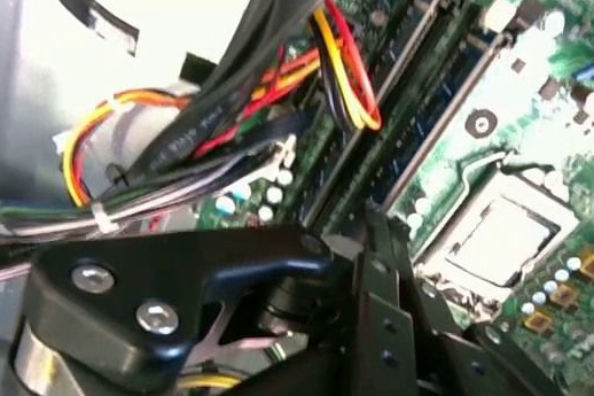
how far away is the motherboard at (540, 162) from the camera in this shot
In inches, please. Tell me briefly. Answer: Looking through the camera, the motherboard at (540, 162) is about 7.0 inches away.
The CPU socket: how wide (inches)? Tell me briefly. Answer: A grasp on the CPU socket requires a jaw opening of about 2.2 inches.
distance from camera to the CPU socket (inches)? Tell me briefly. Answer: The CPU socket lies at roughly 7.4 inches from the camera.
